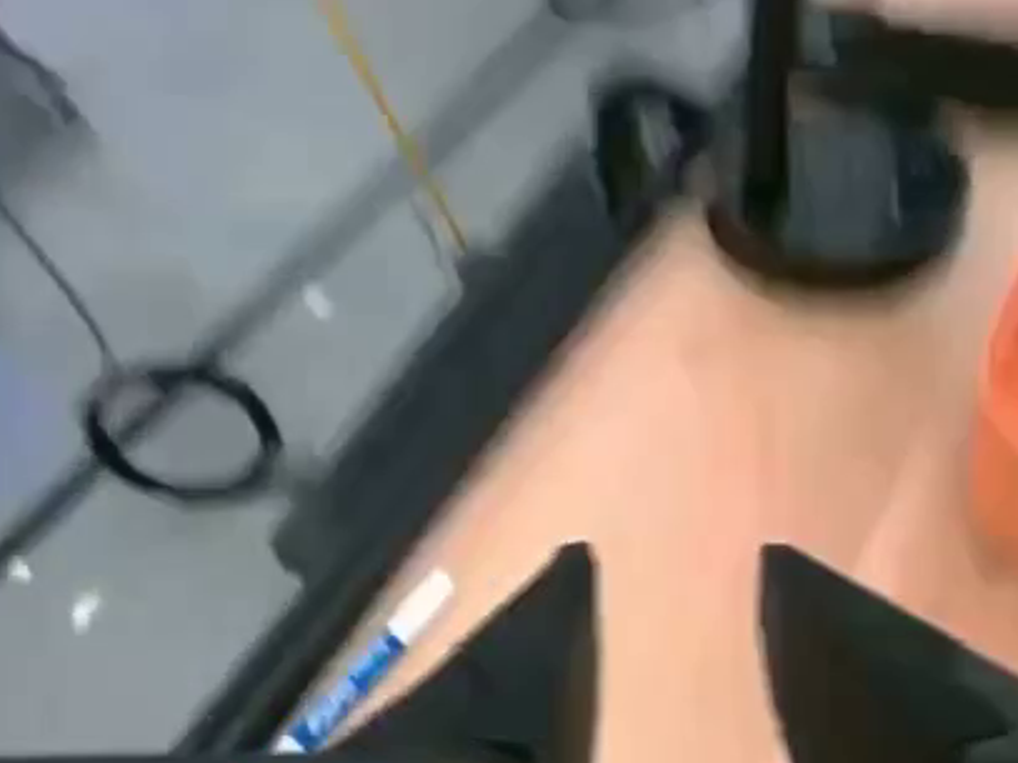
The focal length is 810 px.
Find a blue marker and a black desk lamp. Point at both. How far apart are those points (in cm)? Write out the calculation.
Blue marker: at (413, 616), depth ≈ 30.2 cm
Black desk lamp: at (834, 211), depth ≈ 35.8 cm
Difference in the image plane ≈ 24.0 cm
Depth difference = 35.8 - 30.2 = 5.6 cm
Straight-line distance = √(difference in the image plane² + depth difference²) = √(24.0² + 5.6²) = 24.6 cm
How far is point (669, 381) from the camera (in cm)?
35.0
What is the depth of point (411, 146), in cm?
196.1
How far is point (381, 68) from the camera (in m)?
2.187
